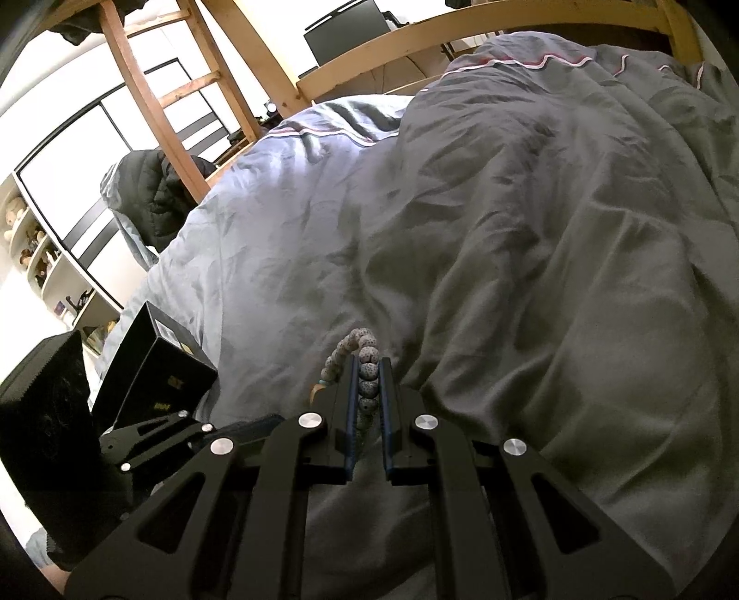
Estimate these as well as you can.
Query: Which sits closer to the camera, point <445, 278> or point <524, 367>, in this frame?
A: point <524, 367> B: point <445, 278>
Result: A
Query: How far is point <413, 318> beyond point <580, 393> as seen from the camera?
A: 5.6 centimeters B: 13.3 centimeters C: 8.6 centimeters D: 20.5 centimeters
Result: C
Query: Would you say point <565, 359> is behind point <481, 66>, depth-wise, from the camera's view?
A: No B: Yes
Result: A
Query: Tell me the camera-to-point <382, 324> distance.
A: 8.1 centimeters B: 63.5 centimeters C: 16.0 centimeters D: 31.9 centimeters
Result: C
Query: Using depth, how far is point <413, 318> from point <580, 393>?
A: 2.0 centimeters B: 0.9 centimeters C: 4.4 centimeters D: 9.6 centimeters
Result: D
